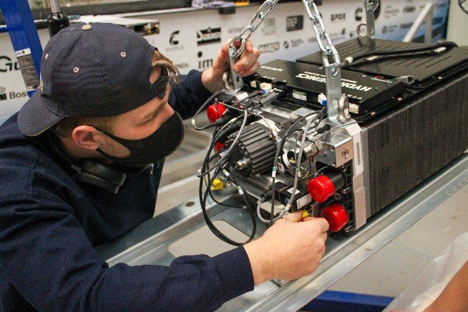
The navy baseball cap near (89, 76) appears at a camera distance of 102 cm.
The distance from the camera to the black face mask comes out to 114 cm.
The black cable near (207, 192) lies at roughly 117 cm from the camera.
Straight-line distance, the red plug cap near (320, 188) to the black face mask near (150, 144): 32 cm.
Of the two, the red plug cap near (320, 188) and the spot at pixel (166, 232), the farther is the spot at pixel (166, 232).
